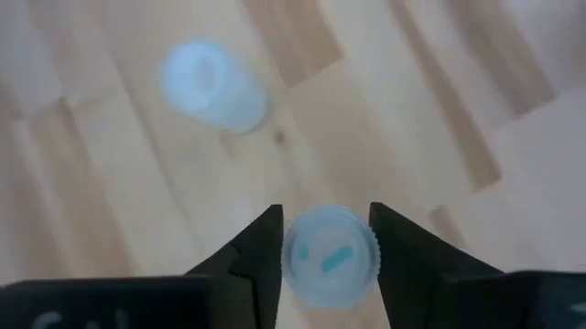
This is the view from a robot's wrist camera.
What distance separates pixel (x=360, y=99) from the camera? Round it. 0.17 m.
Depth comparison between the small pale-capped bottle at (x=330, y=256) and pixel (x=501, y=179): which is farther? The farther one is pixel (x=501, y=179).
